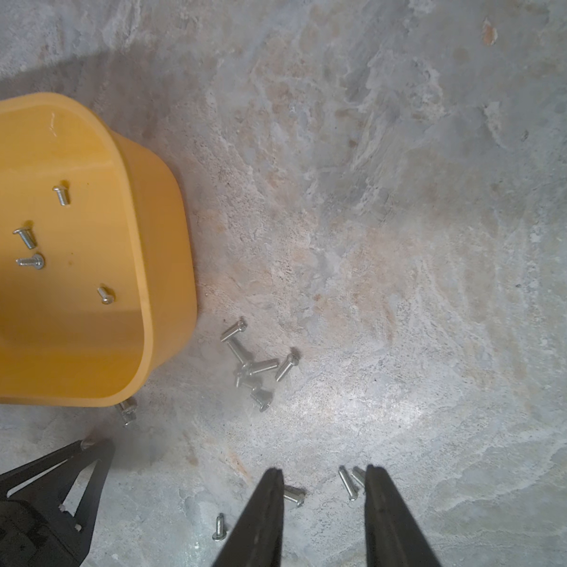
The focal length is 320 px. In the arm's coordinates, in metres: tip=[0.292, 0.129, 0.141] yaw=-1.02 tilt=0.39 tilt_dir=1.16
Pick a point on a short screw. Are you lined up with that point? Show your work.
Short screw: pixel (238, 327)
Spot straight below the gripper: (370, 349)
Gap right in the picture: about -0.096 m
Gap up in the picture: about 0.011 m
Picture right, in the arm's axes = (cos(yaw), sin(yaw)) = (cos(-1.02), sin(-1.02)) = (0.523, -0.852)
Picture up, in the arm's axes = (-sin(yaw), cos(yaw)) = (0.852, 0.523)
Move = gap right * picture right + gap up * picture up = -0.096 * (0.523, -0.852) + 0.011 * (0.852, 0.523) = (-0.041, 0.088) m
Goal = tip + move = (0.292, 0.129) + (-0.041, 0.088) = (0.251, 0.217) m
Length of the move = sqrt((-0.041)^2 + 0.088^2) = 0.097 m
Lined up (within 0.02 m)? 0.097 >= 0.02, so no
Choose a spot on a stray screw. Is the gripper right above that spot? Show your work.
Stray screw: pixel (24, 233)
Spot straight below the gripper: (370, 349)
Gap right in the picture: about -0.282 m
Gap up in the picture: about 0.076 m
Picture right, in the arm's axes = (cos(yaw), sin(yaw)) = (cos(-1.02), sin(-1.02)) = (0.523, -0.852)
Picture up, in the arm's axes = (-sin(yaw), cos(yaw)) = (0.852, 0.523)
Move = gap right * picture right + gap up * picture up = -0.282 * (0.523, -0.852) + 0.076 * (0.852, 0.523) = (-0.083, 0.280) m
Goal = tip + move = (0.292, 0.129) + (-0.083, 0.280) = (0.209, 0.409) m
Length of the move = sqrt((-0.083)^2 + 0.280^2) = 0.292 m
Lined up (within 0.02 m)? 0.292 >= 0.02, so no
